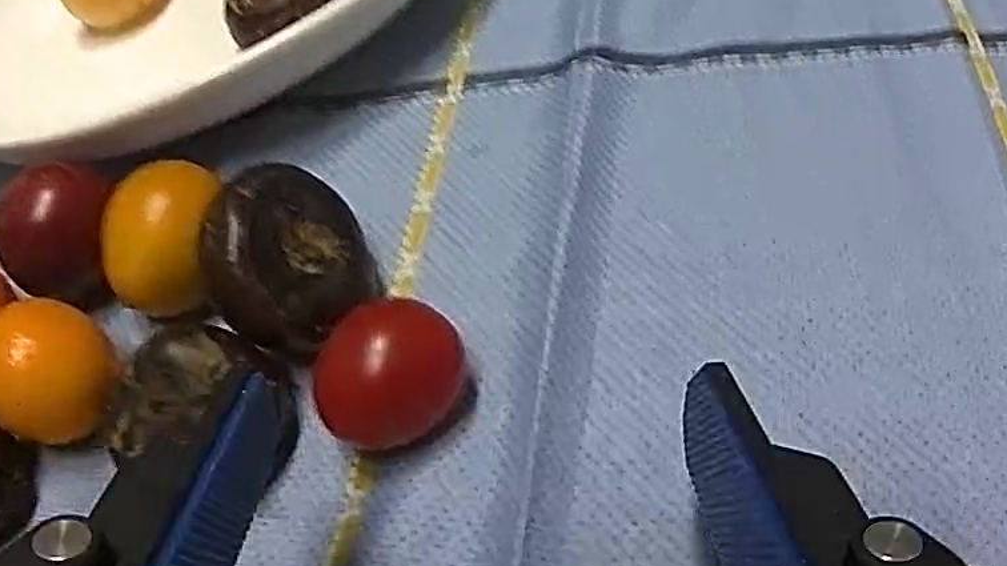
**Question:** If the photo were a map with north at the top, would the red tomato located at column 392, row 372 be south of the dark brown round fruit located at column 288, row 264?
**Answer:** yes

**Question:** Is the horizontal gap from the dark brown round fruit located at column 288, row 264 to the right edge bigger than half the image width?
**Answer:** yes

